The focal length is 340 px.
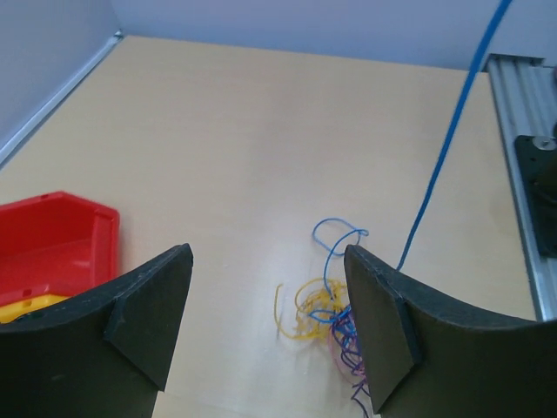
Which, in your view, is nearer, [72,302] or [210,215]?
[72,302]

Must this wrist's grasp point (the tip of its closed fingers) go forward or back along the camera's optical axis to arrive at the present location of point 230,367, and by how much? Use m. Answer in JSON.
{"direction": "forward", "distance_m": 0.180}

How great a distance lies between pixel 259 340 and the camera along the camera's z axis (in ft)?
1.125

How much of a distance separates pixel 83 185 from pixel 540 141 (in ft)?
2.141

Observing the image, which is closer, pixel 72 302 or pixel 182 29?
pixel 72 302

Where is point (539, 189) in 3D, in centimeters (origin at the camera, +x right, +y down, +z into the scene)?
(32.7, -3.1, 42.7)

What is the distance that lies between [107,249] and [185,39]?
0.523 meters

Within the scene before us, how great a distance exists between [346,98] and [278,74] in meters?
0.136

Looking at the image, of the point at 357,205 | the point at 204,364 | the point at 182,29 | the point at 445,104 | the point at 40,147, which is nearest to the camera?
the point at 204,364

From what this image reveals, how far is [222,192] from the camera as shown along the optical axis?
0.455 meters

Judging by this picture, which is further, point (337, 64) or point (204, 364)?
point (337, 64)

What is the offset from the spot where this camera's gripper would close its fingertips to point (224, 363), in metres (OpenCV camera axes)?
(-0.050, 0.130, 0.181)

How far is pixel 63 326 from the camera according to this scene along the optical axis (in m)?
0.065

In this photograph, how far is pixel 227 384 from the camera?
320 millimetres

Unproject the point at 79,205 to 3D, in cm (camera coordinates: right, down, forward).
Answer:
(-22.1, -1.0, 37.1)

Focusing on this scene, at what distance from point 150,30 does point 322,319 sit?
26.92 inches

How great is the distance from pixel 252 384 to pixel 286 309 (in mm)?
80

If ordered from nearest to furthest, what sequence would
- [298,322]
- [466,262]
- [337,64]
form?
[298,322] → [466,262] → [337,64]

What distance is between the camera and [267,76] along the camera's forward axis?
606mm

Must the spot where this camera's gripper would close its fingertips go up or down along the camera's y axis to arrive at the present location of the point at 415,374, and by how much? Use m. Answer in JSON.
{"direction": "down", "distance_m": 0.020}

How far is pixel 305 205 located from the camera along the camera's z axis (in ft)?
1.440

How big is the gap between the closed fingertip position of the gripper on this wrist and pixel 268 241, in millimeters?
261

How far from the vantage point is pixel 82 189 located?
0.462 metres

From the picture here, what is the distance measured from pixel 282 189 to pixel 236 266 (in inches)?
4.90

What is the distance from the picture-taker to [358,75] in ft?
1.981

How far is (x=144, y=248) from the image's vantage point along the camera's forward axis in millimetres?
406

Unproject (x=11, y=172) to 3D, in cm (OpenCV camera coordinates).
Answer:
(-38.5, -5.9, 48.1)
